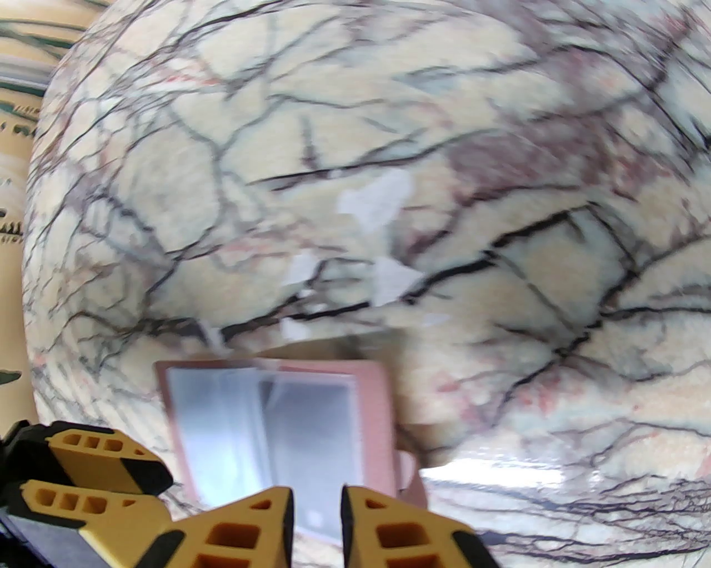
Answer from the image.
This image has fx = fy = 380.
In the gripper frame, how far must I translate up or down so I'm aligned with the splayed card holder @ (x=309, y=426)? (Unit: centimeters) down: 5 centimeters
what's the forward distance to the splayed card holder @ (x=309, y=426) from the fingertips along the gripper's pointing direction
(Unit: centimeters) ~6 centimeters
